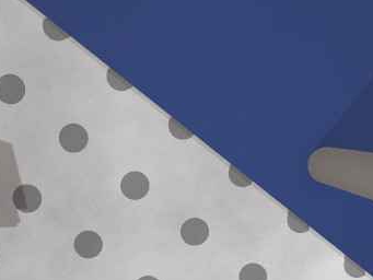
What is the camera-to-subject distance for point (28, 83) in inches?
6.07

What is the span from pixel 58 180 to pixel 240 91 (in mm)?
755

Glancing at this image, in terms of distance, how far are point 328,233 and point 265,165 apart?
240 millimetres

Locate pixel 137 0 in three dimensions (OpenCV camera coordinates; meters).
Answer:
(-0.117, -0.330, 0.837)

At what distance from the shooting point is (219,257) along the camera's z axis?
0.168m

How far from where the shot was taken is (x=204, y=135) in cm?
87.1

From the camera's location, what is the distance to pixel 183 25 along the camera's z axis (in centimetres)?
85.3

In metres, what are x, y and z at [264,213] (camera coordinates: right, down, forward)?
(0.037, 0.035, 0.170)

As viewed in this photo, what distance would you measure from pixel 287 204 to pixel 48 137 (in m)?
0.827

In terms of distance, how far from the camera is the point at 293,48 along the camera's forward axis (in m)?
0.886

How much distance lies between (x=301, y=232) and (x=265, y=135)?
732mm

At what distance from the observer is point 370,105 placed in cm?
91.5

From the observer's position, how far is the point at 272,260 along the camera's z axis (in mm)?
171

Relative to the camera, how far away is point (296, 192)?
90.5 centimetres

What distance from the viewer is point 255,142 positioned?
887mm

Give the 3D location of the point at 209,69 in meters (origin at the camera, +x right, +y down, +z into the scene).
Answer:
(0.054, -0.170, 0.865)
